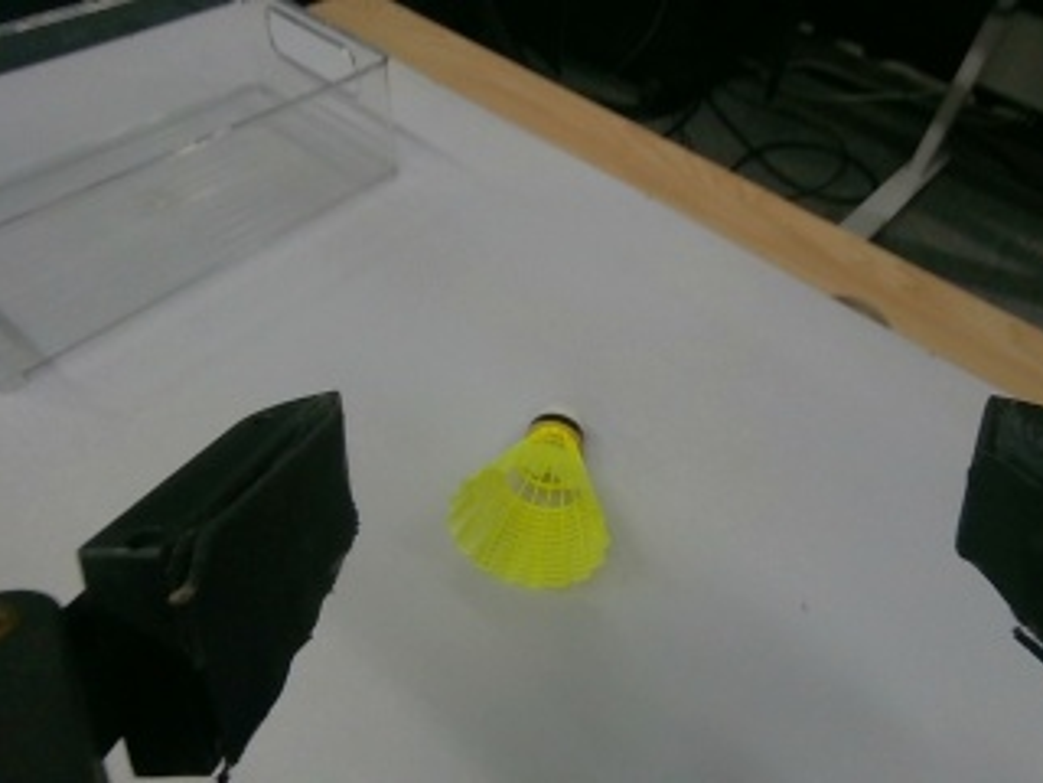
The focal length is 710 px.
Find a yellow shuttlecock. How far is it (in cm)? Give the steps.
Location: (529, 526)
Opposite edges: (497, 463), (593, 569)
Span in the image = sqrt((593 - 497)^2 + (569 - 463)^2) = 143 px
Actual span ≈ 6.0 cm
Distance = focal length * actual span / span in the image = 710 * 6.0 / 143 = 29.8 cm
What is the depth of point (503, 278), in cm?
40.4
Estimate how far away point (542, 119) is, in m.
0.544
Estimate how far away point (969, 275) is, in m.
1.549
